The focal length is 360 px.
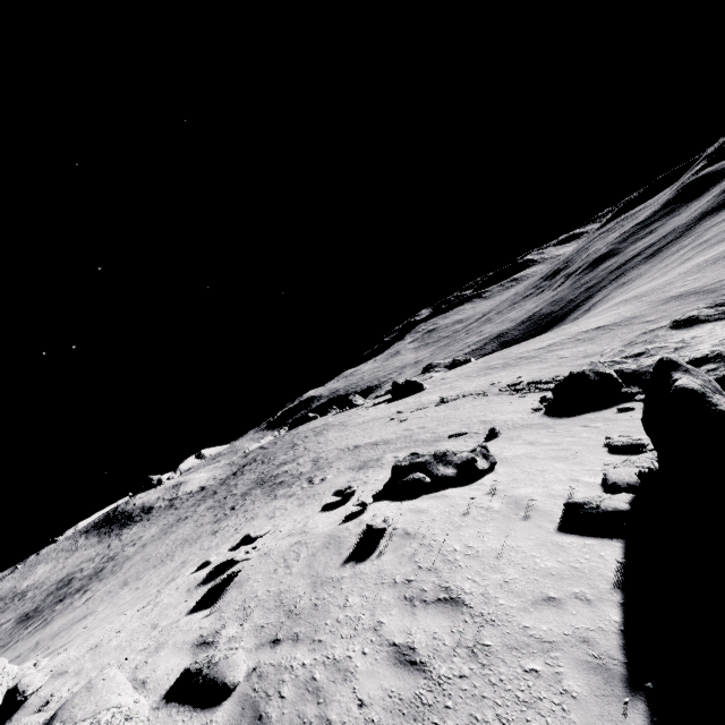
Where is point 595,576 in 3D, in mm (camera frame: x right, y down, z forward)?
(3392, 3111, 5281)

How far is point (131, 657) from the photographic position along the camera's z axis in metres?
6.50

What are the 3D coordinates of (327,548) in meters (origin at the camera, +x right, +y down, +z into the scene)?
(-0.78, 4.21, 8.19)

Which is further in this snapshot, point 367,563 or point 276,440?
point 276,440

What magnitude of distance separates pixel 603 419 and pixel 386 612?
13.7 m

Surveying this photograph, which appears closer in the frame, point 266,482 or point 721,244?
point 266,482

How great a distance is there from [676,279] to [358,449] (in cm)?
6040

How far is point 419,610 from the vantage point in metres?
5.48

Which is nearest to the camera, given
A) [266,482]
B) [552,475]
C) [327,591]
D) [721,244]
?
[327,591]

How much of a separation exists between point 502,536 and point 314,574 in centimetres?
378

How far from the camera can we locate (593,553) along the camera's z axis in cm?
579

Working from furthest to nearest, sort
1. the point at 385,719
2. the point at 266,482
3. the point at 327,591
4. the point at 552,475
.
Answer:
the point at 266,482, the point at 552,475, the point at 327,591, the point at 385,719

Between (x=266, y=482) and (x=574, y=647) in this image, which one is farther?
(x=266, y=482)

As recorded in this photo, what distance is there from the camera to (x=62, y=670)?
22.0 feet

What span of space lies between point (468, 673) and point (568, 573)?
223 centimetres

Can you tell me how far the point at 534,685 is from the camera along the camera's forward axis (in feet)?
13.0

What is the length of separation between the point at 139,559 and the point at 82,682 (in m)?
22.8

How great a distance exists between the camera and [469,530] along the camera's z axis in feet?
23.9

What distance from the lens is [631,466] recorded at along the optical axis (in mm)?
8008

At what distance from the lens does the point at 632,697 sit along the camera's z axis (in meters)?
3.62

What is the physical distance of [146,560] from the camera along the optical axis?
22.5 metres

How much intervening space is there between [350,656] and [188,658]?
300cm

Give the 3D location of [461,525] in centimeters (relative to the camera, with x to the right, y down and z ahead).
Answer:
(207, 340, 757)
